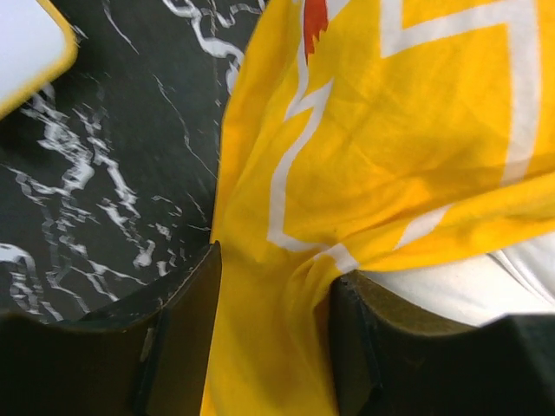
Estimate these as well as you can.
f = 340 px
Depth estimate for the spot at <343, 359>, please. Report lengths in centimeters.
9.5
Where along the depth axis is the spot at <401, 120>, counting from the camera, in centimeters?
10.5
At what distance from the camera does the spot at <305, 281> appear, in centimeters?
12.4
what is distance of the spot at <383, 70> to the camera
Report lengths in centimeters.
10.5
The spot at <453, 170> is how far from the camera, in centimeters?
10.8
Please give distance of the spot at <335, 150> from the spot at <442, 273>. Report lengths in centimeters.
6.2
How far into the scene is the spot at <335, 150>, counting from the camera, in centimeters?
11.5
